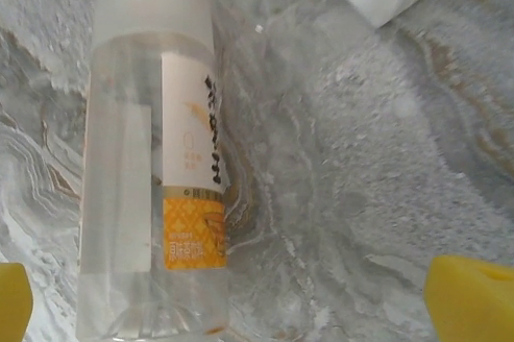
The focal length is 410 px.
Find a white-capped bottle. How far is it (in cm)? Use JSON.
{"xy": [153, 291], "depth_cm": 13.7}
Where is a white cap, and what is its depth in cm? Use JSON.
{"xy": [140, 1], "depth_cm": 17.9}
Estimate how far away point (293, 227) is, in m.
0.188
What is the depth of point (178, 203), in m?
0.146
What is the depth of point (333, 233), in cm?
18.5
